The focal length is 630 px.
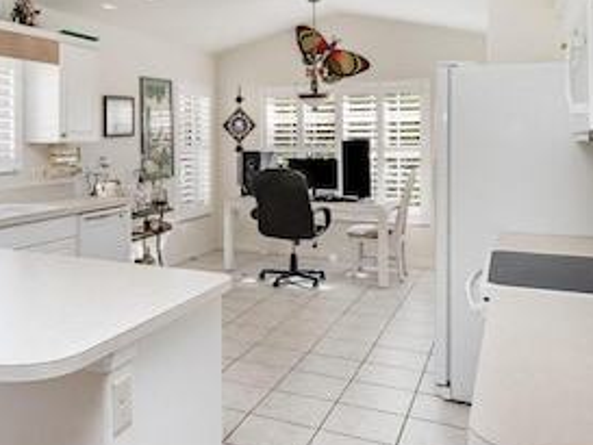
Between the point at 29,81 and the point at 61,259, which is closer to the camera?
the point at 61,259

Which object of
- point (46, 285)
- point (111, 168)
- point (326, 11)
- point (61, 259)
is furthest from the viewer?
point (326, 11)

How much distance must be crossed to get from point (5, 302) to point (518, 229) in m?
2.64

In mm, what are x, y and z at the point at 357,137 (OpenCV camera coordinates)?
(584, -906, 6815)

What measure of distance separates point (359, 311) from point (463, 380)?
1.60 meters

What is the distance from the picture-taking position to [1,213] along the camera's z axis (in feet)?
11.1

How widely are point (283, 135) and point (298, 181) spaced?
5.68 ft

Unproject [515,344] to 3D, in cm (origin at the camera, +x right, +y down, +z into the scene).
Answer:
(47, 26, 161)

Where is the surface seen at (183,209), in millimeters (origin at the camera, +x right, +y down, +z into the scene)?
(-1189, -137, 6484)

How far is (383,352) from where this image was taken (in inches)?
165

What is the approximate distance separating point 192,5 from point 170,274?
364 cm

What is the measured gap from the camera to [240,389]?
11.3ft

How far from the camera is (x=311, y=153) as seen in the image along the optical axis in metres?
7.02

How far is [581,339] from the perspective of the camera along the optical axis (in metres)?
1.67

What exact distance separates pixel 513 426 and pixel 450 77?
260 cm

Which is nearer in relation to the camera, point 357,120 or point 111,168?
point 111,168

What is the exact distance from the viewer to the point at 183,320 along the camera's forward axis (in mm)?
1886

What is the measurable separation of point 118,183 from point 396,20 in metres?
3.44

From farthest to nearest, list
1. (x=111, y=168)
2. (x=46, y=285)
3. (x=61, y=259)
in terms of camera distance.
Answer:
(x=111, y=168), (x=61, y=259), (x=46, y=285)

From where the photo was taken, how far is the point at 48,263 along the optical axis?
2.08 meters

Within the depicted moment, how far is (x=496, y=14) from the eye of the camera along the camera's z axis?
398cm

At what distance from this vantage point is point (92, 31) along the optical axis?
189 inches

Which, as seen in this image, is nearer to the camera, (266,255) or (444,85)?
(444,85)
